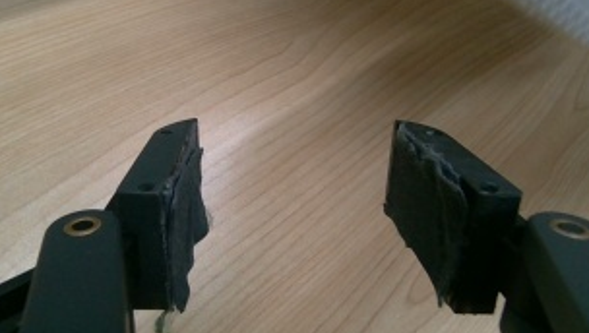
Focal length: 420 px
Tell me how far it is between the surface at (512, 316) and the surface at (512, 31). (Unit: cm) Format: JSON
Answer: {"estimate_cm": 27.3}
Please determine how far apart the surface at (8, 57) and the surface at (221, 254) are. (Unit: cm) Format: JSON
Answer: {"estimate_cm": 12.4}
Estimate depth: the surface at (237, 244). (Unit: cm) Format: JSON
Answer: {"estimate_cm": 16.6}
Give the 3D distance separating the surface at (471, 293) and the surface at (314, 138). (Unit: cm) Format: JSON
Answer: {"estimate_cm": 12.7}
